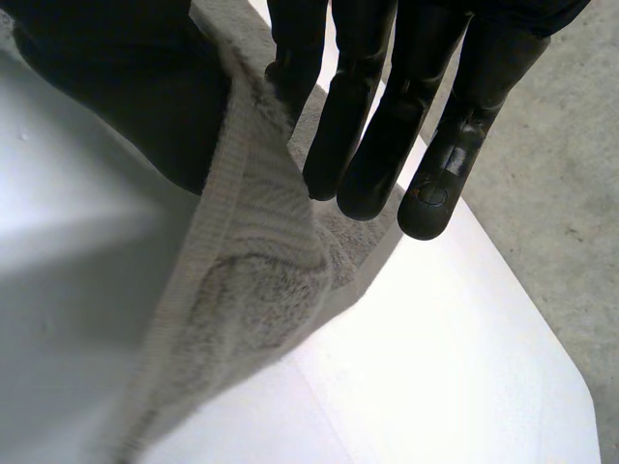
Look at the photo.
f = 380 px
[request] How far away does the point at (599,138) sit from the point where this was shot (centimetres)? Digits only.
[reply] 54
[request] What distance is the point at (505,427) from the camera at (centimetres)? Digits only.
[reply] 34
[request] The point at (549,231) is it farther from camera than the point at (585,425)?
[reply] Yes.
